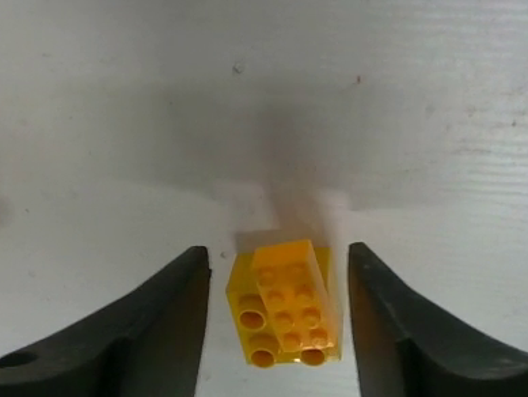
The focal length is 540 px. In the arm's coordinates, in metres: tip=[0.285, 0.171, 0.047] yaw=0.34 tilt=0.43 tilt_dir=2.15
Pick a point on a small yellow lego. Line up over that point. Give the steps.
Small yellow lego: pixel (284, 303)
Going straight down, the gripper lands at: (279, 252)
Gap right in the picture: about 0.001 m
Gap up in the picture: about -0.014 m
Picture right, in the arm's axes = (cos(yaw), sin(yaw)) = (cos(0.34), sin(0.34)) = (0.943, 0.333)
Picture up, in the arm's axes = (-sin(yaw), cos(yaw)) = (-0.333, 0.943)
Move = gap right * picture right + gap up * picture up = 0.001 * (0.943, 0.333) + (-0.014) * (-0.333, 0.943) = (0.006, -0.013) m
Target = tip + move = (0.285, 0.171) + (0.006, -0.013) = (0.291, 0.158) m
Distance to move = sqrt(0.006^2 + (-0.013)^2) = 0.014 m
Lined up before the move (within 0.02 m)? 0.014 < 0.02, so yes
